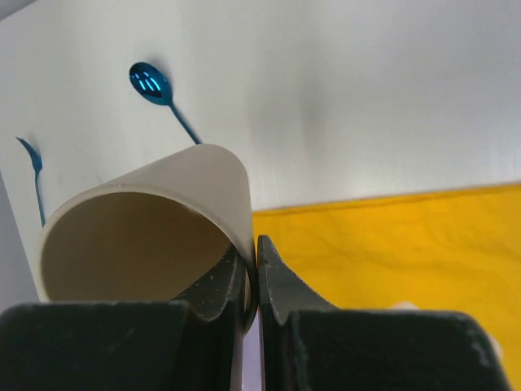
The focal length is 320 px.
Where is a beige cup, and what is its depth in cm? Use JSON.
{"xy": [138, 236], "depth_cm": 17.4}
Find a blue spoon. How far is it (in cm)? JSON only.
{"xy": [149, 81], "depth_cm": 34.8}
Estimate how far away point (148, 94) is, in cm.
35.3
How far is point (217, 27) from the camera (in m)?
0.326
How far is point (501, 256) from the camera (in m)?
0.265
